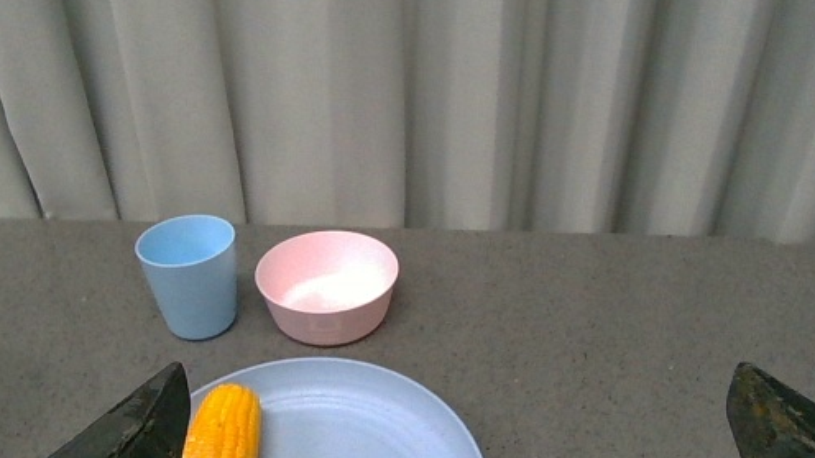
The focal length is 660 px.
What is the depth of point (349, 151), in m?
0.652
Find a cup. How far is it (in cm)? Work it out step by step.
Position in the image: (199, 297)
Edges: (185, 215), (185, 338)
Size in the image = 338 - 215 = 123 px
Actual size ≈ 10.2 cm
Depth = focal length × actual size / size in the image = 660 × 10.2 / 123 = 54.7 cm
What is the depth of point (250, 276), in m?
0.615
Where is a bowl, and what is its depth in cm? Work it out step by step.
Position in the image: (322, 281)
Edges: (258, 288), (391, 288)
Size in the image = 391 - 258 = 133 px
Actual size ≈ 11.2 cm
Depth = focal length × actual size / size in the image = 660 × 11.2 / 133 = 55.6 cm
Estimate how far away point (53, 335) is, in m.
0.547
